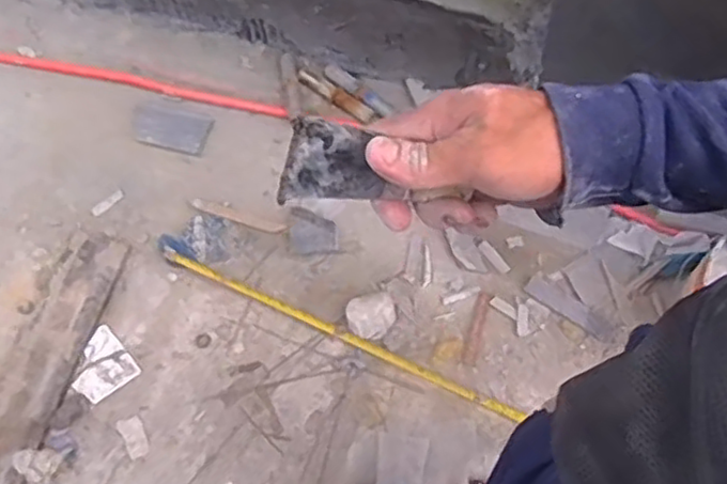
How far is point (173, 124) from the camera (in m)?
1.59
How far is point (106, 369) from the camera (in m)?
1.45
